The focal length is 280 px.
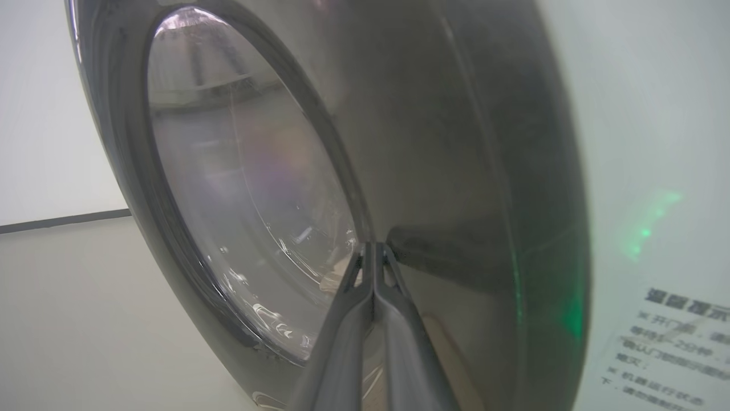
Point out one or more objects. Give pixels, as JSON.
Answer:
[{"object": "washing machine door", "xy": [457, 143]}]

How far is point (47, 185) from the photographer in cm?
83.8
